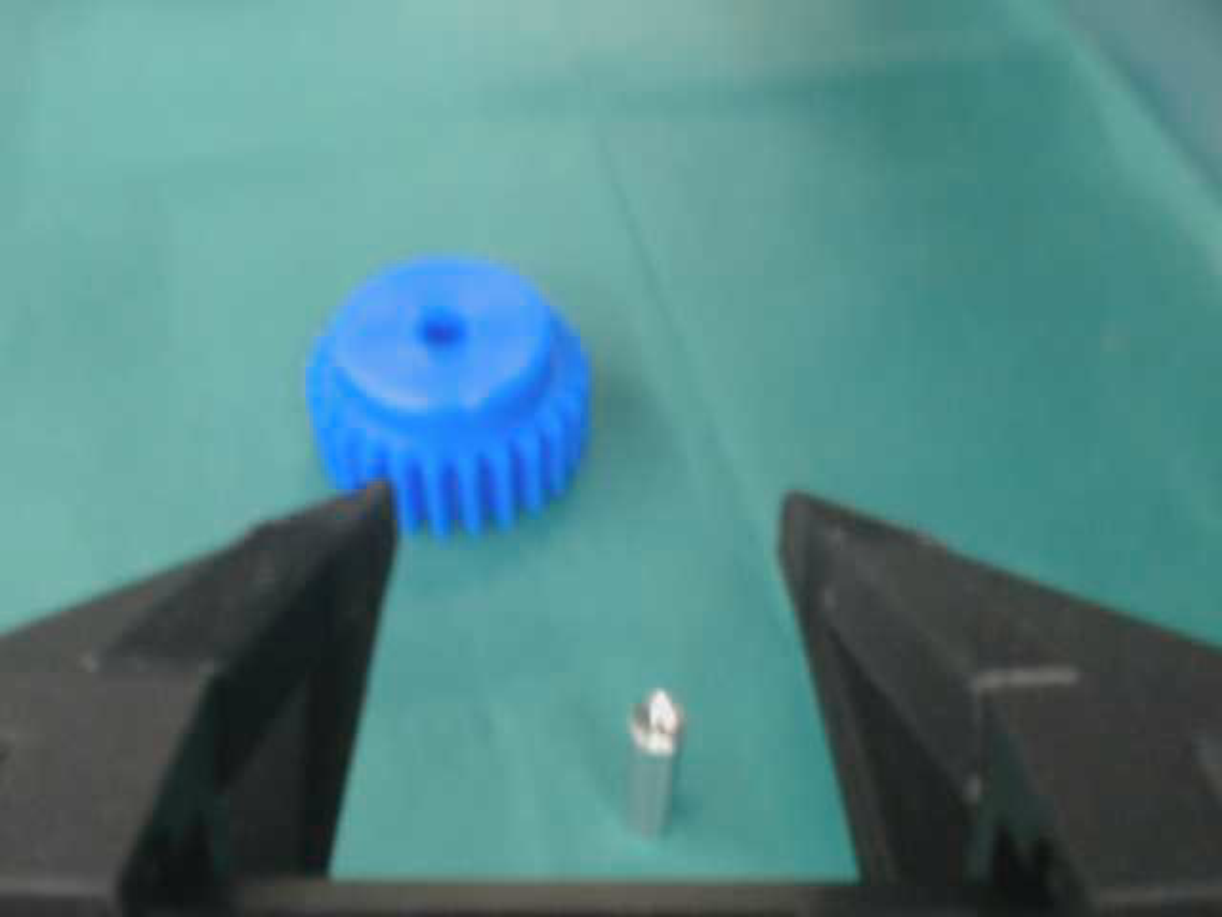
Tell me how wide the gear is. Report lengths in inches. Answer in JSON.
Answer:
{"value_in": 3.1}
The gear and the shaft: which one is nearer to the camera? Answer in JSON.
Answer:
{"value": "shaft"}
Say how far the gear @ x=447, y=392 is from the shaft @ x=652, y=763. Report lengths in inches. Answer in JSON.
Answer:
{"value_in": 4.5}
